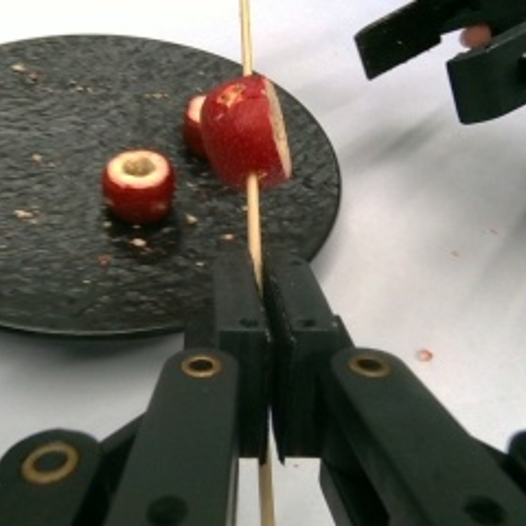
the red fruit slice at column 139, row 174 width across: 3 cm
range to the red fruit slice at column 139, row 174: 20 cm
